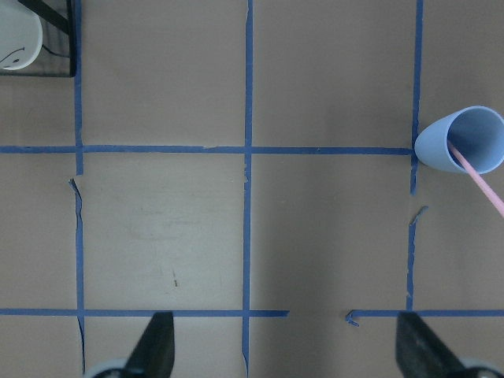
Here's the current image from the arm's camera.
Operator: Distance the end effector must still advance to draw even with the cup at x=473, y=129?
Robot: Approximately 31.4 cm.
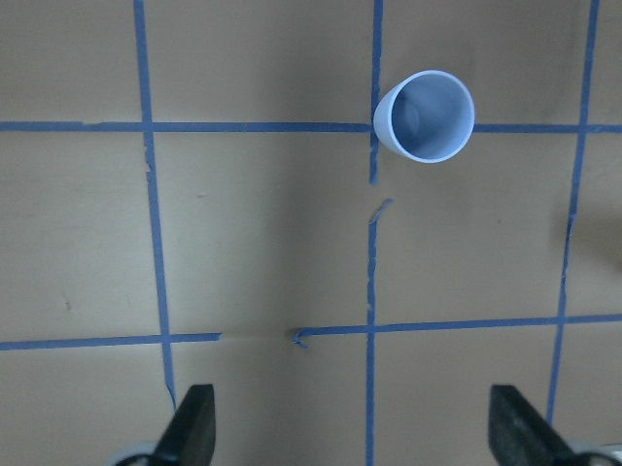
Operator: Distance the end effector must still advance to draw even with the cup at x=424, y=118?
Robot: Approximately 34.2 cm.
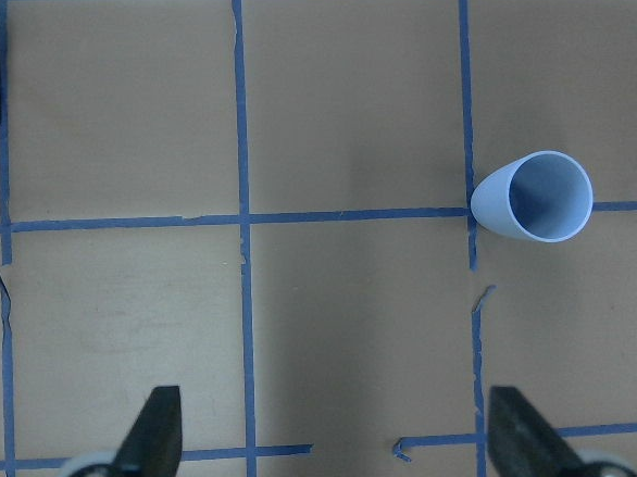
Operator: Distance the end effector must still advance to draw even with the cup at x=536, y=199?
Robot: Approximately 34.8 cm.
